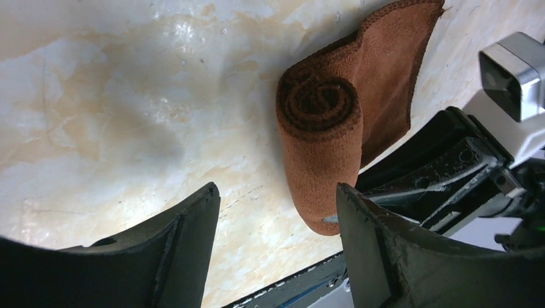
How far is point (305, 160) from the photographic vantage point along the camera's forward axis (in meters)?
0.17

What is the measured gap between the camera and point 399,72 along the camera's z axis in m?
0.23

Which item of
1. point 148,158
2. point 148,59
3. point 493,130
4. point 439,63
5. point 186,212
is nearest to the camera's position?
point 186,212

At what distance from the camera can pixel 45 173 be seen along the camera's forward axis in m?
0.12

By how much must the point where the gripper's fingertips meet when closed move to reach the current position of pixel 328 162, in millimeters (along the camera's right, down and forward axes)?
(31, -14, 17)

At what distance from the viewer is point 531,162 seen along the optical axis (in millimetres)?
222

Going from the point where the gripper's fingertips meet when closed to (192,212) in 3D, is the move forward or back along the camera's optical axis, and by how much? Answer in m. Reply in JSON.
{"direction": "back", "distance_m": 0.047}

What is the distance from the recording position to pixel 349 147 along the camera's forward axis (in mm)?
164

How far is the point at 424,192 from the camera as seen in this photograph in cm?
21.3

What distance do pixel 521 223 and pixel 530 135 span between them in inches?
4.89

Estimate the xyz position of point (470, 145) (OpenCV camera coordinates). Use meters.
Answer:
(0.129, -0.005, 0.184)

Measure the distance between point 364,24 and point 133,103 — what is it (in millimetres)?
147

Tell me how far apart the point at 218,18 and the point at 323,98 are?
7.0 cm

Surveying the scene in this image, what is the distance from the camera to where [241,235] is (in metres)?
0.24

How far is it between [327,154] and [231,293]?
0.20m

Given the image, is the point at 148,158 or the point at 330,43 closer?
the point at 148,158

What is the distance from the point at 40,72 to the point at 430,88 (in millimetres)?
351

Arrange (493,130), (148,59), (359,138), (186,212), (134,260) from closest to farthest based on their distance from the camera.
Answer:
(134,260), (186,212), (148,59), (359,138), (493,130)

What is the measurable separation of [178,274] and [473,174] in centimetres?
19.1

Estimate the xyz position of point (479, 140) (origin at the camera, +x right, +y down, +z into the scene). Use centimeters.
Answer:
(13.8, -0.9, 18.7)

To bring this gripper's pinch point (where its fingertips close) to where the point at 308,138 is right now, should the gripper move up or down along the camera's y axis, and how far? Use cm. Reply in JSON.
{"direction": "up", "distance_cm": 2.8}

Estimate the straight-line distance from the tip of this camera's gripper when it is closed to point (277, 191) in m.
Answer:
0.09

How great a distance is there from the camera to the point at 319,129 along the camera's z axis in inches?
6.13

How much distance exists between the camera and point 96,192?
5.39 inches

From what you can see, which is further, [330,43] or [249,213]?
[249,213]

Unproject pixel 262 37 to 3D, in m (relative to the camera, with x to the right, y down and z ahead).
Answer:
(-0.008, -0.063, 0.149)

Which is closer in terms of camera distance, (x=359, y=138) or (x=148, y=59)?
(x=148, y=59)
